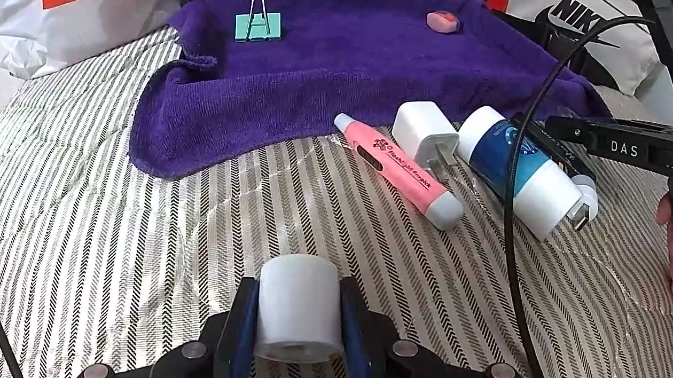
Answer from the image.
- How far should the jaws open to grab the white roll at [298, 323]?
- 2.6 cm, roughly.
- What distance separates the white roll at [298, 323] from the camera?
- The white roll at [298, 323] sits about 9.1 cm away.
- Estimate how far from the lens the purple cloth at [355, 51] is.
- Roughly 25.3 cm from the viewpoint.
